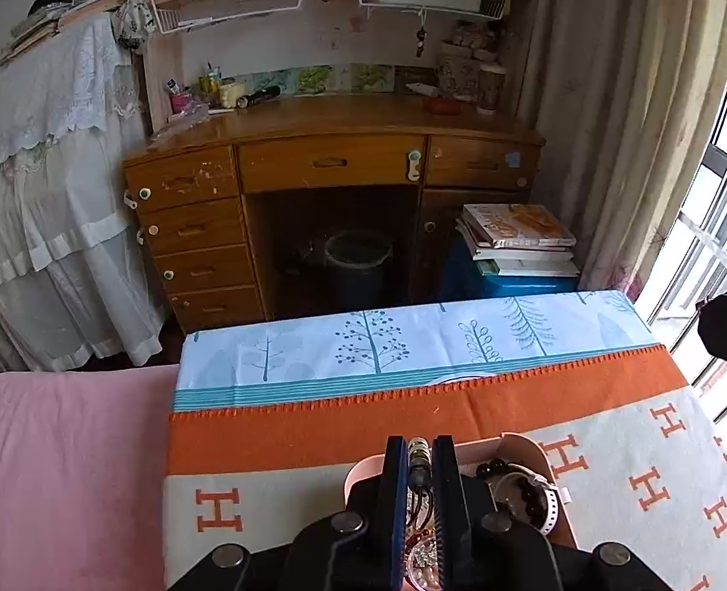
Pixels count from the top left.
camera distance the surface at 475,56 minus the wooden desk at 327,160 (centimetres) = 16.6
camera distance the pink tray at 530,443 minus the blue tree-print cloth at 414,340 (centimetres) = -15.9
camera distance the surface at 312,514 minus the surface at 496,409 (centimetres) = -7.7
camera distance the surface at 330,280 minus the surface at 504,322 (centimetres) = 86.8
